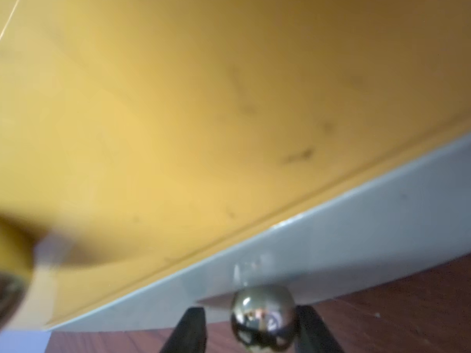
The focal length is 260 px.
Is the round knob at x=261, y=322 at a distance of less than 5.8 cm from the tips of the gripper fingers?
yep
